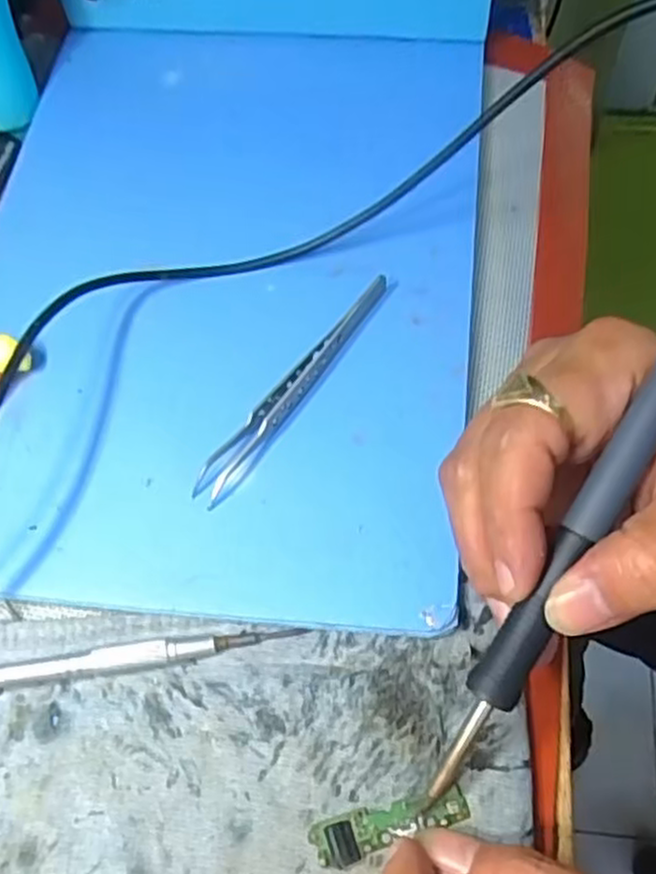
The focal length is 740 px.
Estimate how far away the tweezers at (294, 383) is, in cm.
28.4
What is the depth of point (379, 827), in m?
0.226
